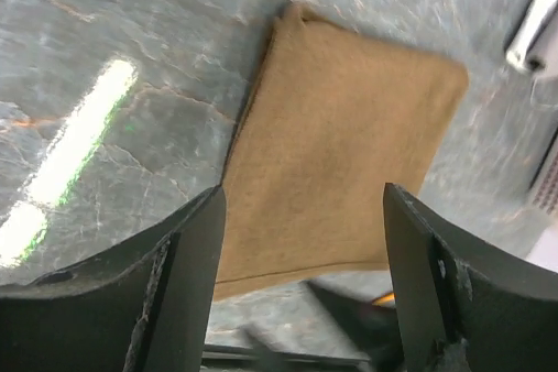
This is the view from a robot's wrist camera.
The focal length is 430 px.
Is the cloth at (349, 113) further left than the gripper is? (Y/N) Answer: N
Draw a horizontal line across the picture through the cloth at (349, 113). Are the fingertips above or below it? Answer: below
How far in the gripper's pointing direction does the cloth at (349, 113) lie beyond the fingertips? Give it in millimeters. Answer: 173 mm
